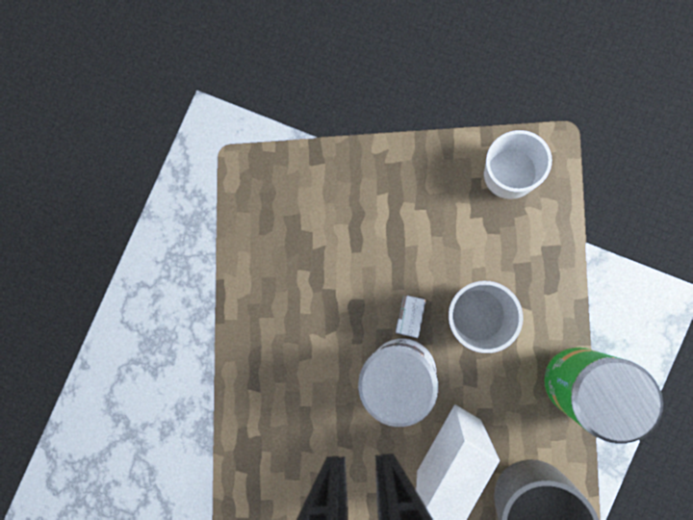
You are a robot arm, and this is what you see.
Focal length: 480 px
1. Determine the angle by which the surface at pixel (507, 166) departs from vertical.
90°
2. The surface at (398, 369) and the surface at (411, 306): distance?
8.0 cm
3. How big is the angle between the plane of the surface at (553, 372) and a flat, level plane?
90°
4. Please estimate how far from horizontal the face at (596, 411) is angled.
0°
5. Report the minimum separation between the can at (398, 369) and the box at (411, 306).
0.8 cm
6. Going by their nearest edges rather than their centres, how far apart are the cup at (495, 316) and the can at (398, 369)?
3.5 cm
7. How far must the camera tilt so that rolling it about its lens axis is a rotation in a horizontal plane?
11°
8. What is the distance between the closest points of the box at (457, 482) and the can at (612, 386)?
7.7 cm
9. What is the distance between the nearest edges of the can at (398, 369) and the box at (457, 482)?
3.1 cm
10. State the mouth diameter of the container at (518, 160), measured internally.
6.0 cm
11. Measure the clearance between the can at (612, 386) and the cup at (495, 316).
5.6 cm
